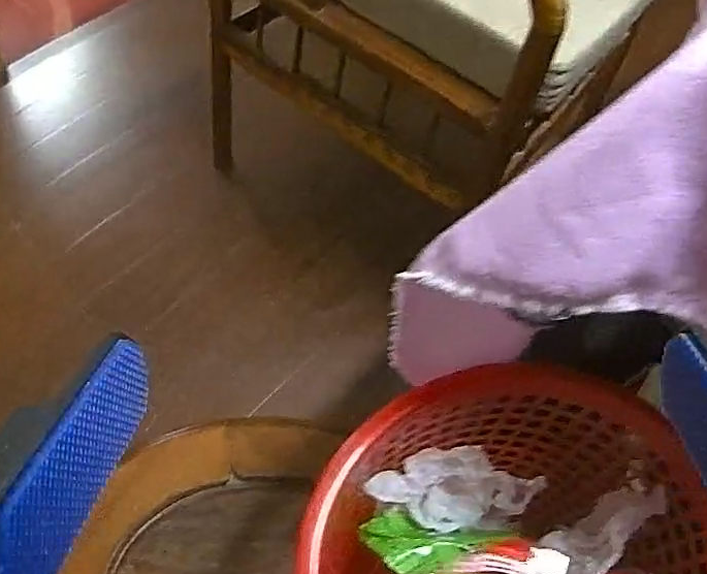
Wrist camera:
(1) For this image, determine the depth of pixel column 118, row 292. Measure in inches.
Solution: Somewhere near 34.1 in.
(2) Estimate, in the real 3D scene, the distance from pixel column 512, row 235 to pixel column 519, row 139. Measure in inches.
Solution: Somewhere around 16.3 in.
(3) What is the distance between pixel column 620, row 441 and pixel column 86, row 76, measured point to point (inches)?
Solution: approx 44.9 in
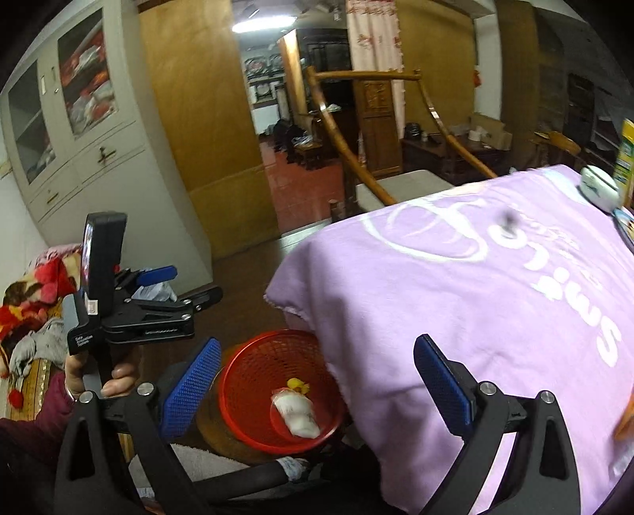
(4) For this image, determine the depth of pixel column 468, row 435. Measure in inches.
Solution: Somewhere near 2.1 in.
(5) Estimate, in the real 3D scene, the distance from pixel column 468, row 435 to pixel column 420, row 436. Measure in inches.
Solution: Somewhere around 3.3 in.
(6) What is the distance between pixel column 290, row 87 and pixel column 145, row 334, measured point to point (inches)?
Solution: approx 139.2 in
